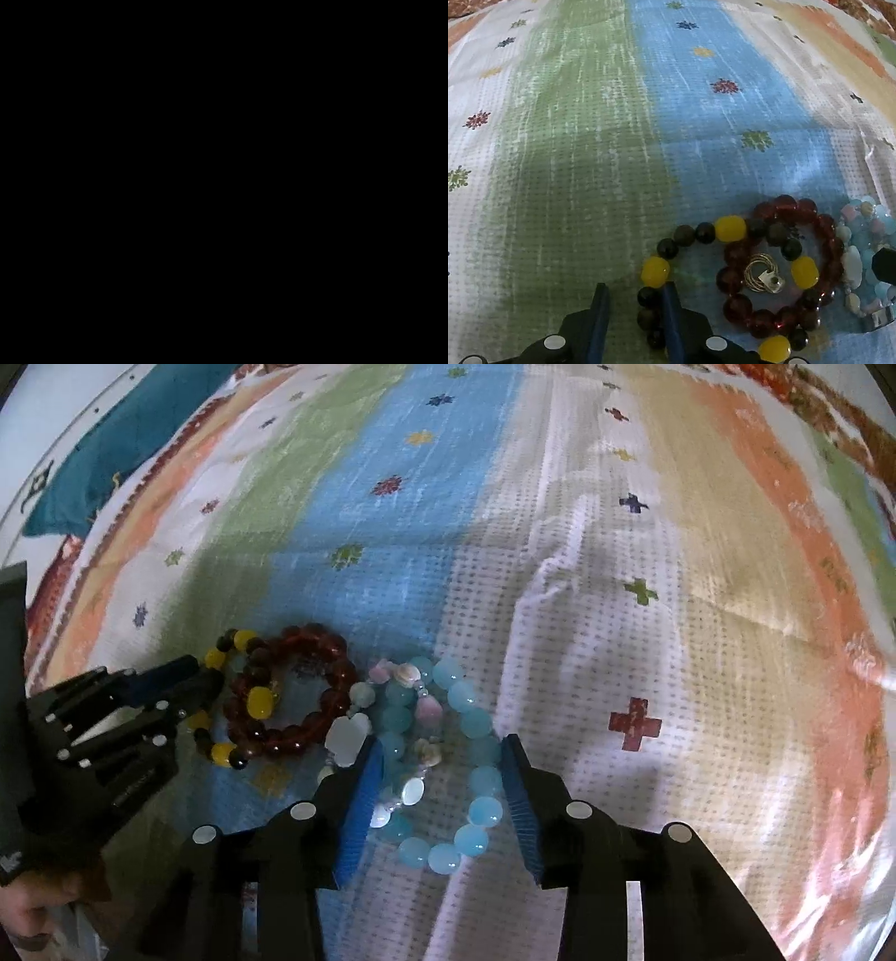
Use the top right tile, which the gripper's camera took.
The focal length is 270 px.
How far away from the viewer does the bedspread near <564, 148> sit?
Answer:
Depth: 0.149 meters.
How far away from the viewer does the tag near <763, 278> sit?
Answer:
Depth: 0.116 meters.
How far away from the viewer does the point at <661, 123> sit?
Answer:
Depth: 0.165 meters.
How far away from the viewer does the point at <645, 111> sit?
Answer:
Depth: 0.170 meters.
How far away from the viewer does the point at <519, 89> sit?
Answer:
Depth: 0.179 meters.
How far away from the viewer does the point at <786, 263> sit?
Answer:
Depth: 0.122 meters.
